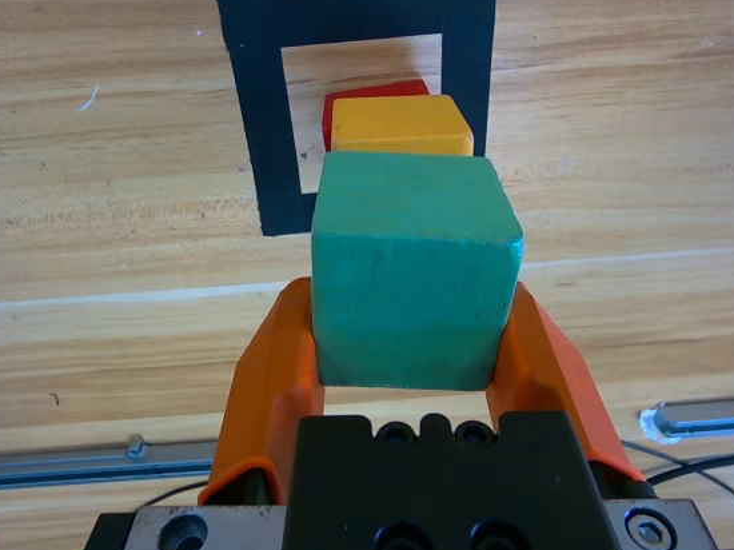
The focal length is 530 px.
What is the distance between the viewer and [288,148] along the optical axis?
0.730ft

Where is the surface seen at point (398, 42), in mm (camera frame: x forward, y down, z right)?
(200, -90, 12)

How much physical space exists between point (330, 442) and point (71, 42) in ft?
0.64

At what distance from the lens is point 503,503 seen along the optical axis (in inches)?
2.63

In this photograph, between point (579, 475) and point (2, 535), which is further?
point (2, 535)

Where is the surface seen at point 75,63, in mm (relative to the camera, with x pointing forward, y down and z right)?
(199, -82, -112)

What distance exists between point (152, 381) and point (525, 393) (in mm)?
250

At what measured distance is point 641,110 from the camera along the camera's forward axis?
219 mm

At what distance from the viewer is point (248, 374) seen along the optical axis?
0.10m

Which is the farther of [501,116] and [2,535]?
[2,535]

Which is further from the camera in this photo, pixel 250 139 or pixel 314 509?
pixel 250 139

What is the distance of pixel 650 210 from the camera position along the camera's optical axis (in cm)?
24.7

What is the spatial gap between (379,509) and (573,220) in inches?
8.39

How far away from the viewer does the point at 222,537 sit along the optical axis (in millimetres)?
72

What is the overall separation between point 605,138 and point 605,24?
4.7 cm

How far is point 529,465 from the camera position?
0.07 m

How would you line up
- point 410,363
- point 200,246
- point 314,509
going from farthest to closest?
point 200,246 > point 410,363 > point 314,509

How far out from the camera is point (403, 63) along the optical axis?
20.4 centimetres

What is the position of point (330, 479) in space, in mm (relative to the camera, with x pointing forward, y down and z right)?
(70, 27, -5)

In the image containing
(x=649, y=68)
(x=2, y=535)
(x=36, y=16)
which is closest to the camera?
(x=36, y=16)

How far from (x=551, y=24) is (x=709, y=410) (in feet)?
0.85

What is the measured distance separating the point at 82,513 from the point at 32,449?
0.07m

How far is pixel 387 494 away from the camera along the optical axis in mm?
68
